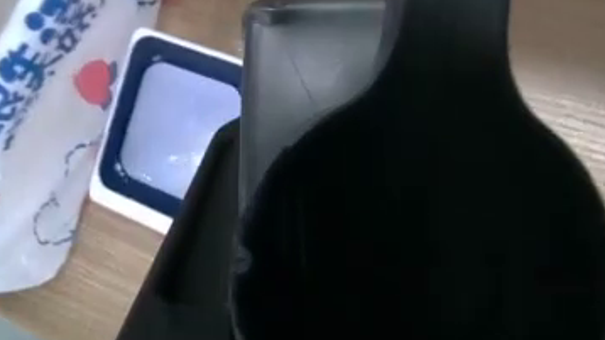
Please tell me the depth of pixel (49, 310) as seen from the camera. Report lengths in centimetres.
37.6
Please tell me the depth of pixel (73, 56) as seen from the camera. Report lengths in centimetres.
30.5
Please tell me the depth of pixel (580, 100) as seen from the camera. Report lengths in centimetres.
30.2
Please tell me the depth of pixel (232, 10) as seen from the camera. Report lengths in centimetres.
36.4
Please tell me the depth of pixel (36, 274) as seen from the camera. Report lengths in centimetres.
36.1
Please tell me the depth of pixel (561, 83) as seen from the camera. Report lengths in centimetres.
30.5
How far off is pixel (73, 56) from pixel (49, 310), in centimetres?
18.1
